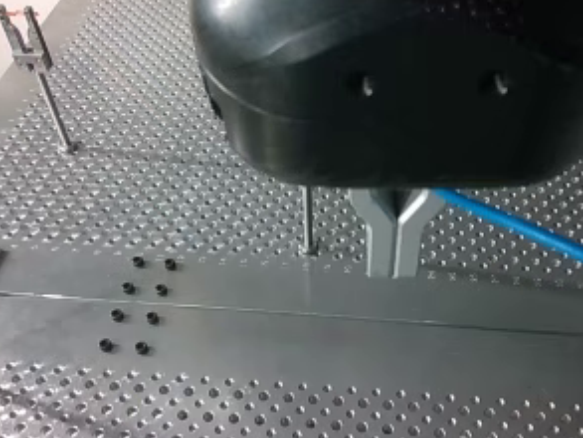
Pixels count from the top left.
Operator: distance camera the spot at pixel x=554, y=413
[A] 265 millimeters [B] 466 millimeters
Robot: [B] 466 millimeters
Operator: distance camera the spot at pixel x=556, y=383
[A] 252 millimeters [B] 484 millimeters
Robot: [B] 484 millimeters
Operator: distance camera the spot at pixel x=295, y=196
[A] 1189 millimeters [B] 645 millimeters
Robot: [B] 645 millimeters
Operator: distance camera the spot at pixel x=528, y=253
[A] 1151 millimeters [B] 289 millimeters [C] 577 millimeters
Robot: [C] 577 millimeters
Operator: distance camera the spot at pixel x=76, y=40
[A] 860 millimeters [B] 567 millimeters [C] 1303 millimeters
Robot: [A] 860 millimeters
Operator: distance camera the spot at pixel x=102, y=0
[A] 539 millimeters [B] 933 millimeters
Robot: [B] 933 millimeters
